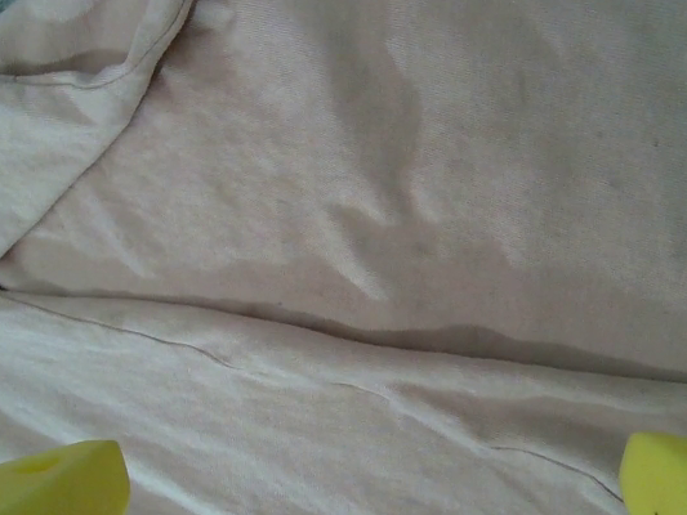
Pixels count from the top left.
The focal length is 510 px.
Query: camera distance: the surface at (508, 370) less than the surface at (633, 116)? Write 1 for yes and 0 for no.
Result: 0
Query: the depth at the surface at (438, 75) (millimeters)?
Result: 148 mm
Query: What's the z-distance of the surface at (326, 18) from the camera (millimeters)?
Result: 160 mm
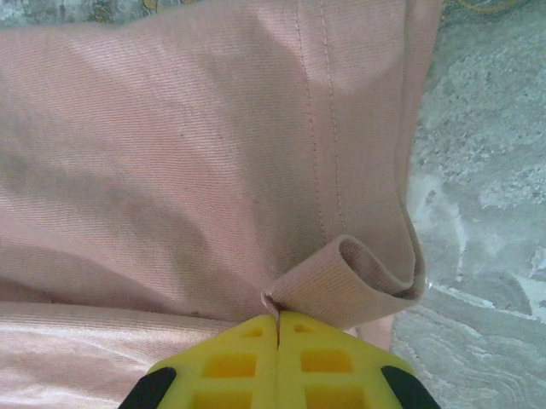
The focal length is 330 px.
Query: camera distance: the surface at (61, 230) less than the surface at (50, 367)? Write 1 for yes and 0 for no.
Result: 1
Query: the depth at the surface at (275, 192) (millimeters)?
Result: 107 mm
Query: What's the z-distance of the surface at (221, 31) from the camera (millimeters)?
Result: 93 mm
